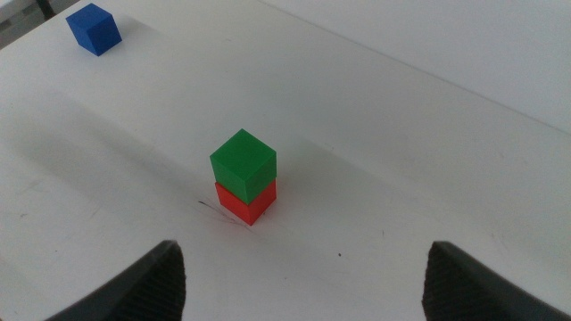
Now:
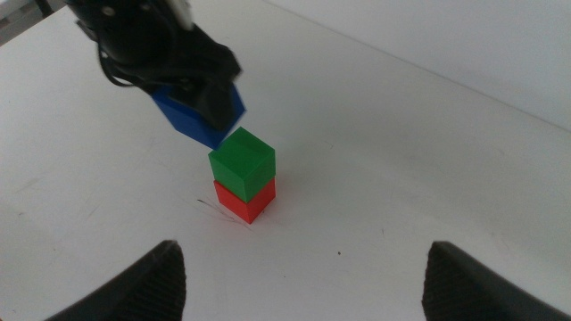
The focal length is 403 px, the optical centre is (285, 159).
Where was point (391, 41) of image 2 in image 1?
[391, 43]
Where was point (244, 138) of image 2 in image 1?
[245, 140]
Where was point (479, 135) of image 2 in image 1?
[479, 137]
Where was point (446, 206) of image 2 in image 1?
[446, 207]
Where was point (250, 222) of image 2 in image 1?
[251, 224]
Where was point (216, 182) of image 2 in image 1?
[217, 183]
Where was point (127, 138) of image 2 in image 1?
[128, 140]
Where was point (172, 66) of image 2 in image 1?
moved
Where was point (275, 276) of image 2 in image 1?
[276, 278]
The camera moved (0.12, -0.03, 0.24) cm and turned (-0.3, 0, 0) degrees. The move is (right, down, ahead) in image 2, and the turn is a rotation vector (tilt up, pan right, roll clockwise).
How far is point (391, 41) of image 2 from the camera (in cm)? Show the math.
In image 1: (391, 43)
Lens distortion: small
Corrected for the turn = (391, 43) rotated by (0.3, 0, 0) degrees = (391, 41)
Disparity in x = 391 - 391 = 0 px, too small to triangulate
Depth ≈ 64.8 cm
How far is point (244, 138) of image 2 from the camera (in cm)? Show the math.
In image 1: (245, 140)
Lens distortion: small
Corrected for the turn = (245, 140) rotated by (0.3, 0, 0) degrees = (245, 138)
Disparity in x = 245 - 244 = 1 px, too small to triangulate
Depth ≈ 42.6 cm
